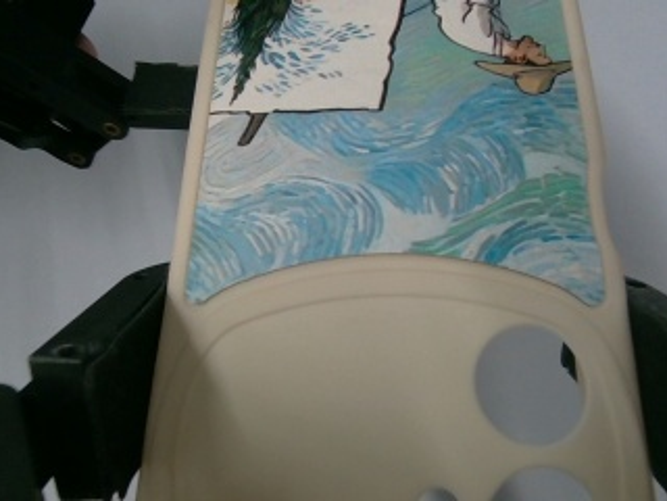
distance camera to the phone case near [392, 345] (centimetres): 6.5
distance camera to point [190, 74] (centimetres): 14.4
distance camera to point [536, 21] (centimetres): 8.1
distance camera to point [397, 328] (centimetres): 6.5
